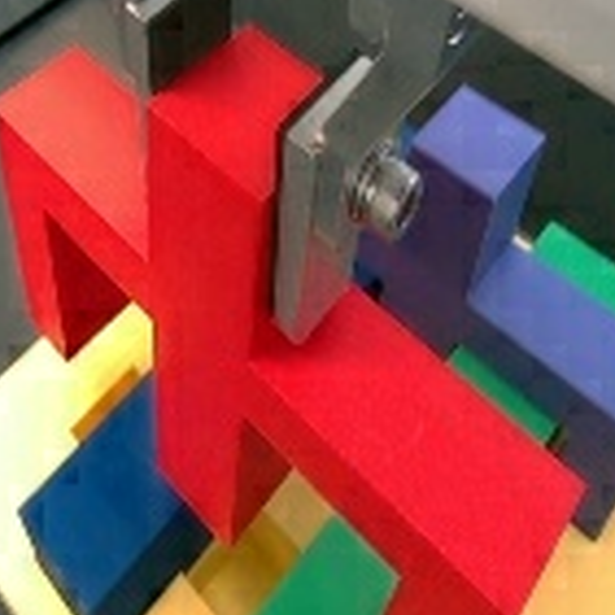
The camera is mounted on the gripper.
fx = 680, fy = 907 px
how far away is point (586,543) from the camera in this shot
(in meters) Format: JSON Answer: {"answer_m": 0.241}
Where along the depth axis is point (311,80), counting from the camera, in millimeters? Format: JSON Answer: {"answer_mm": 139}
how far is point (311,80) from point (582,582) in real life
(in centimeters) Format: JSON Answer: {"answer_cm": 16.4}
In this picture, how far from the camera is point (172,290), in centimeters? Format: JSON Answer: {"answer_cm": 15.1}
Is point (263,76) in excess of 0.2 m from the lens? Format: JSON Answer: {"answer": false}
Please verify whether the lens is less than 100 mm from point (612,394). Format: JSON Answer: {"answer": false}
